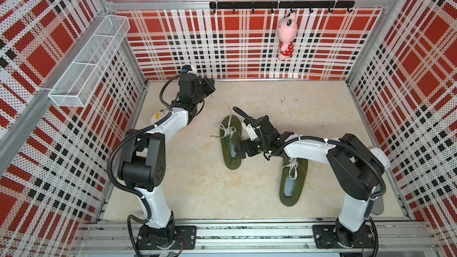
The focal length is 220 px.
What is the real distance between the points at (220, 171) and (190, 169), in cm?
13.0
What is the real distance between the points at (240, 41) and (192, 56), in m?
0.27
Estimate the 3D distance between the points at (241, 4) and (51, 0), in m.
0.64
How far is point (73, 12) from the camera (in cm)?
75.6
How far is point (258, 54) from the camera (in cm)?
116.9
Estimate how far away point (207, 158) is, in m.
0.94
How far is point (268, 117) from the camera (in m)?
0.81
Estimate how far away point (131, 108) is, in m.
1.17
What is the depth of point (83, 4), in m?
0.81
